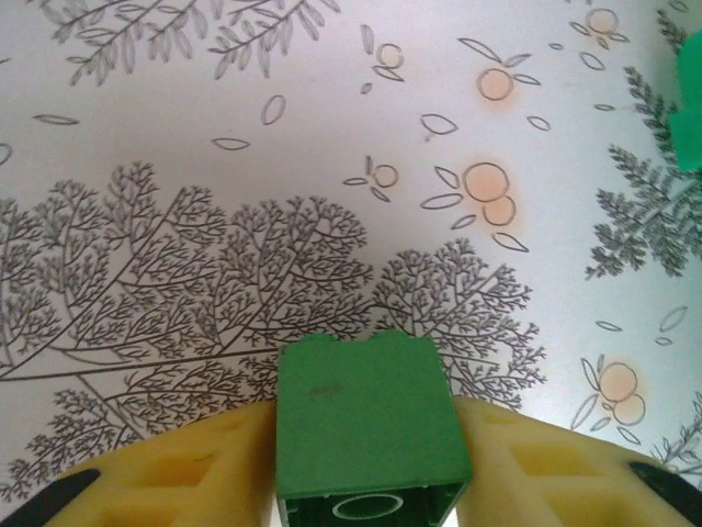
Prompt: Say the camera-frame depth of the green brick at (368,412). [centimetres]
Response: 7.6cm

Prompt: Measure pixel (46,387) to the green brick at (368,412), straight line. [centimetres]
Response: 6.9cm

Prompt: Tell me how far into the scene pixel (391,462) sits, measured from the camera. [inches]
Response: 2.8in

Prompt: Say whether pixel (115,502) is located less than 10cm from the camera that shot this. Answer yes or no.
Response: yes

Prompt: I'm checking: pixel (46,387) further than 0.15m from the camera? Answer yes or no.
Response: no

